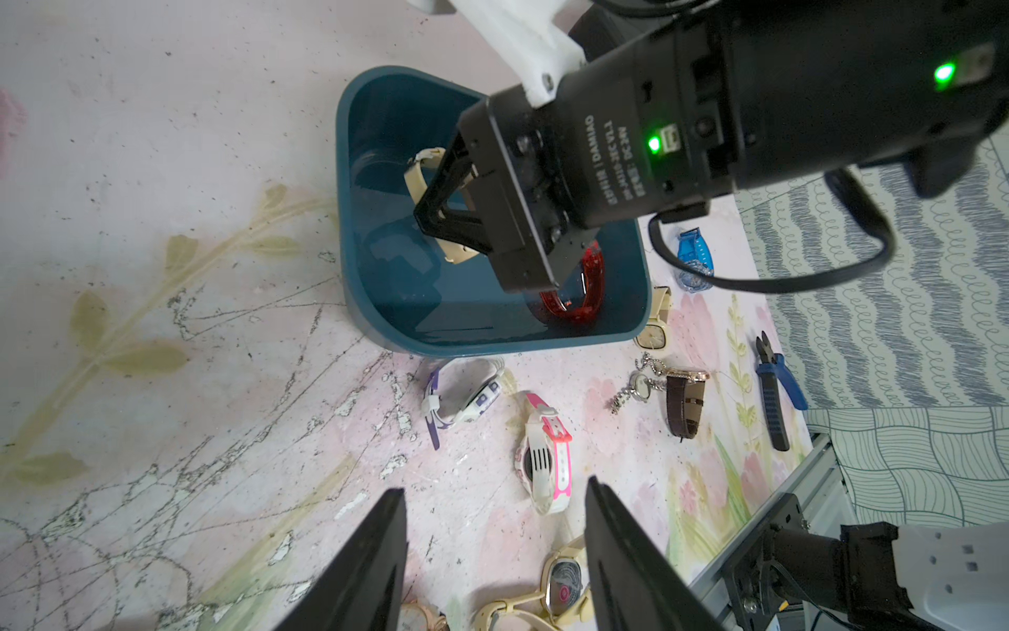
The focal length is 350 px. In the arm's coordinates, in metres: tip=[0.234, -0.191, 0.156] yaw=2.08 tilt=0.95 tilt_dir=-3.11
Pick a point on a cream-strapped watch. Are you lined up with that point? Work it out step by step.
Cream-strapped watch: pixel (653, 338)
Spot straight below the gripper: (365, 471)
Offset right in the image ≈ 0.267 m
Offset up in the image ≈ 0.107 m
Image right, in the arm's axes = (cos(yaw), sin(yaw)) = (cos(2.08), sin(2.08)) = (-0.487, 0.873)
Image up, in the arm's axes = (-sin(yaw), cos(yaw)) = (-0.873, -0.487)
Move = offset right × image right + offset up × image up = 0.267 × (-0.487, 0.873) + 0.107 × (-0.873, -0.487) = (-0.223, 0.181) m
Target = tip + move = (0.234, -0.191) + (-0.223, 0.181) = (0.011, -0.010) m
Length of the move = √((-0.223)² + 0.181²) = 0.287 m
Lined up (within 0.02 m)? 0.287 ≥ 0.02, so no
